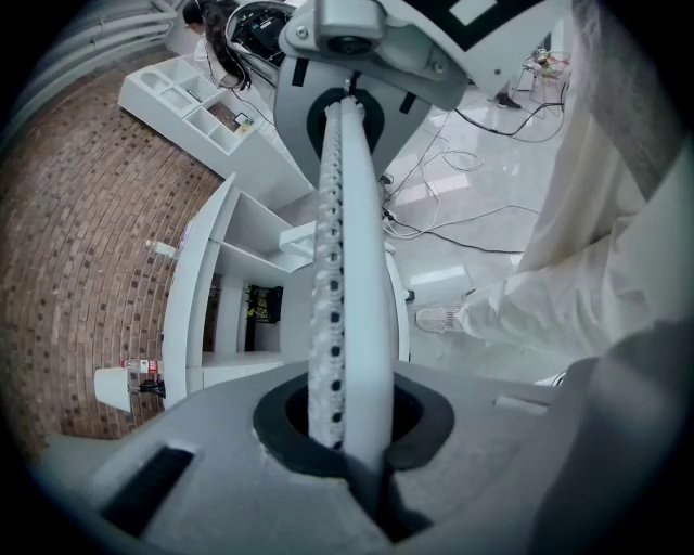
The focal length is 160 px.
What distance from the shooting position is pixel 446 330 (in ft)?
2.234

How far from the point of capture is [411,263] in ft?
2.820

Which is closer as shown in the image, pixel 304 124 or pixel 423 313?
pixel 304 124

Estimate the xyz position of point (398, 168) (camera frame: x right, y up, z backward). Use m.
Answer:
(0.388, 0.802, -1.081)

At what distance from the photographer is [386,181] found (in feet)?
3.474

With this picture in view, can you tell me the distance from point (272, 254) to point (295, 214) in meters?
0.485

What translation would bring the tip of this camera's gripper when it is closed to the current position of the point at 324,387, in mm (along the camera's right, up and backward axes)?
(-16, 11, 56)

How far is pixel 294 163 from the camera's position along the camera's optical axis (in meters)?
1.248

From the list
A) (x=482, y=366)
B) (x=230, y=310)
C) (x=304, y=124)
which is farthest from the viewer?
(x=230, y=310)

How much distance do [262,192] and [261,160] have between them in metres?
0.365

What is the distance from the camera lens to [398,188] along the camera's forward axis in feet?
3.379

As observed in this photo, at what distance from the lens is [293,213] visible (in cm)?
152.9

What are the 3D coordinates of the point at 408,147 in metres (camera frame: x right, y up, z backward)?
(0.502, 1.040, -1.100)

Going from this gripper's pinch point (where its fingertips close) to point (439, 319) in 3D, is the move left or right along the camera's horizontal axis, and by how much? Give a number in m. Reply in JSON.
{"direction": "right", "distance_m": 0.418}

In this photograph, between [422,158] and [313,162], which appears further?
[422,158]

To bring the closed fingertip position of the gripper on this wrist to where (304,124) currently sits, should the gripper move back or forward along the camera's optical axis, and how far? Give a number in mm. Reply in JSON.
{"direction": "back", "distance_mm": 33}

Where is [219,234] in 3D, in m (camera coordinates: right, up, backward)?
(-0.552, 0.173, -0.595)

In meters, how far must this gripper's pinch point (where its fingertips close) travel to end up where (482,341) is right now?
0.817

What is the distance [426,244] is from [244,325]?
1.466 metres

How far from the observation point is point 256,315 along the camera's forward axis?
4.257 feet

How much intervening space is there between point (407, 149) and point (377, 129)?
4.765 ft

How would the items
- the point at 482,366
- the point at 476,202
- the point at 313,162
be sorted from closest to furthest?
the point at 313,162, the point at 482,366, the point at 476,202

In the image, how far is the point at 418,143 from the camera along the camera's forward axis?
107.2cm

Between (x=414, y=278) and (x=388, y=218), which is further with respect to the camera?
(x=388, y=218)

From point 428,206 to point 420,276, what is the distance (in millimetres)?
452

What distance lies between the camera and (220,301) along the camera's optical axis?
89.0 centimetres

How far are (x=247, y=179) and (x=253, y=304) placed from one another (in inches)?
45.06
